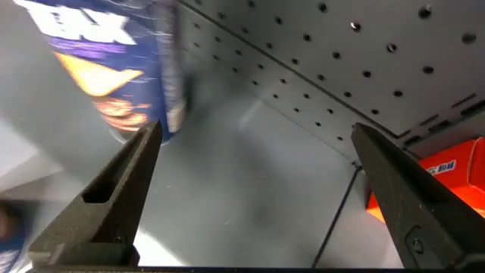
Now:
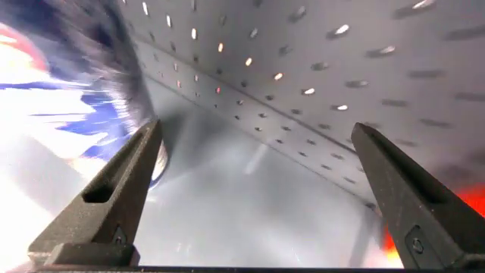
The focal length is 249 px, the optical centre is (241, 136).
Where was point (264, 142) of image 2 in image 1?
[259, 98]
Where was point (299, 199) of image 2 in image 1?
[289, 153]
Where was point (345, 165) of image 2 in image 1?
[337, 120]
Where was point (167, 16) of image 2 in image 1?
out of view
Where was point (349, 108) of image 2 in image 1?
[348, 56]
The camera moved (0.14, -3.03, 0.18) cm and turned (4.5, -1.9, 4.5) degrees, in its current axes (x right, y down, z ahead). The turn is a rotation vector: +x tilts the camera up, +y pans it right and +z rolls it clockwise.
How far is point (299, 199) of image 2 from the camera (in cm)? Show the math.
In image 1: (289, 153)
Lens distortion: small
Without the rotation = (289, 153) rotated by (-4.5, 1.9, -4.5) degrees = (300, 169)
Shift in y = 169 - 199 = -30 px
Pixels from centre = 169 - 136 = 33 px
Depth = (focal length × move down - pixels from centre × move ahead) / shift = (249 × (-3.03) - 33 × 0.18) / (-30) = (-754.47 - 5.94) / (-30) = -760.41 / (-30) = 25.3 cm
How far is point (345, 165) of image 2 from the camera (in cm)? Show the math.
In image 1: (337, 120)
Lens distortion: small
Without the rotation = (337, 120) rotated by (-4.5, 1.9, -4.5) degrees = (345, 132)
Shift in y = 132 - 165 = -33 px
Pixels from centre = 132 - 136 = -4 px
Depth = (focal length × move down - pixels from centre × move ahead) / shift = (249 × (-3.03) - (-4) × 0.18) / (-33) = (-754.47 - (-0.72)) / (-33) = -753.75 / (-33) = 22.8 cm
